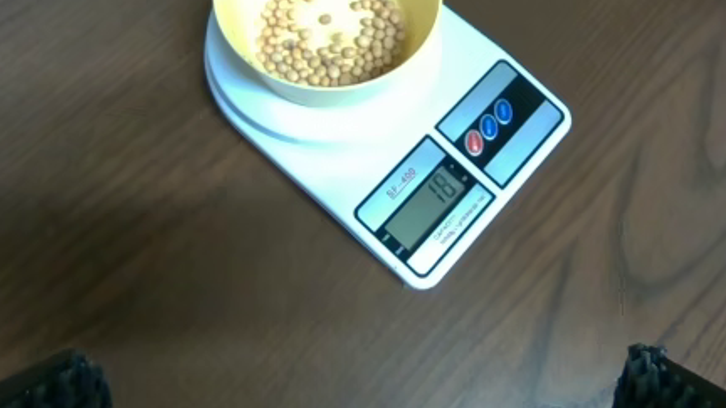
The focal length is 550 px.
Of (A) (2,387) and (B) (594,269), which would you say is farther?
(B) (594,269)

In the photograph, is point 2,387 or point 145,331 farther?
point 145,331

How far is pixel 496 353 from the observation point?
30.7 cm

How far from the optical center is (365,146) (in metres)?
0.32

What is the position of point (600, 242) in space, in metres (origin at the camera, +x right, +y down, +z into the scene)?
(0.144, 0.023, 0.330)

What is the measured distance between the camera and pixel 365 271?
1.047ft

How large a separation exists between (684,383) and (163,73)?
346 millimetres

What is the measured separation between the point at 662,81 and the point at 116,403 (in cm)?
39.3

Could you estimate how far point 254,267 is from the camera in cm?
31.7

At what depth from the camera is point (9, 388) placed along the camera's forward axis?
0.242 feet

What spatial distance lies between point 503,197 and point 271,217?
0.452ft

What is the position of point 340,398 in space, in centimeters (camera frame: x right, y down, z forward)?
(-1.2, 10.5, 29.7)

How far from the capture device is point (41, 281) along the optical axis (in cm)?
31.0

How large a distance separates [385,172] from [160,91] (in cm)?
15.7

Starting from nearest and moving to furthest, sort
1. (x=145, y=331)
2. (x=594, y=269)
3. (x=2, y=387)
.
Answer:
(x=2, y=387), (x=145, y=331), (x=594, y=269)

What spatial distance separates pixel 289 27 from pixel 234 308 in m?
0.16

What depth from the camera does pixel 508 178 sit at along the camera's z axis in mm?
324

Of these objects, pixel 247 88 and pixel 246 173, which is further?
pixel 246 173

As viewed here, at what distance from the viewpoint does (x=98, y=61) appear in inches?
14.01

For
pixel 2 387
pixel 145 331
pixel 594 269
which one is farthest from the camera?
pixel 594 269

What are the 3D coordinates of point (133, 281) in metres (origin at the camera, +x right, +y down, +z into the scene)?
(-0.131, 0.044, 0.312)

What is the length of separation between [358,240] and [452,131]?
0.09 meters

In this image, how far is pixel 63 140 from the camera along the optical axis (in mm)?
338
